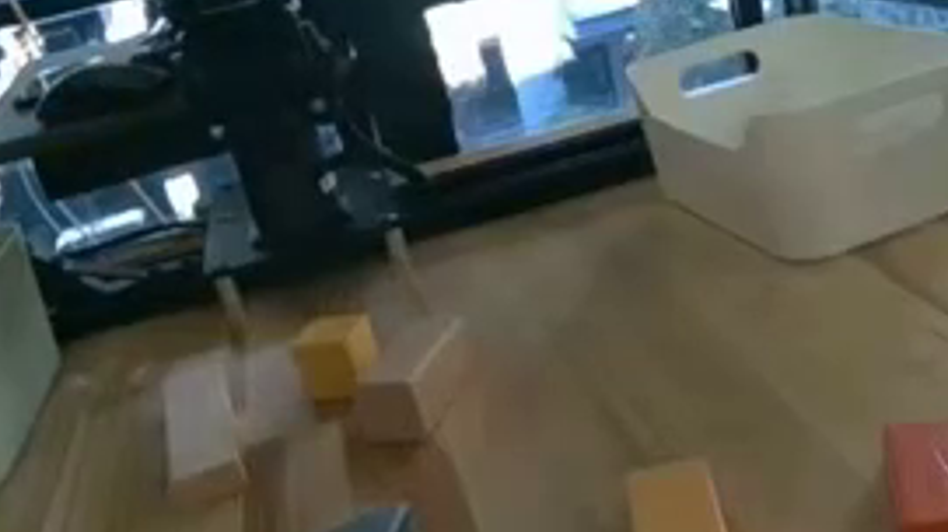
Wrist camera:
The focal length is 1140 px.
**As seen in the photo, which lies farther from the camera: the red block seen at column 939, row 498 or the tan block seen at column 411, row 386?
a: the red block b: the tan block**
b

**need width of the tan block seen at column 411, row 386
Measure in cm. A rough figure will do.**
4 cm.

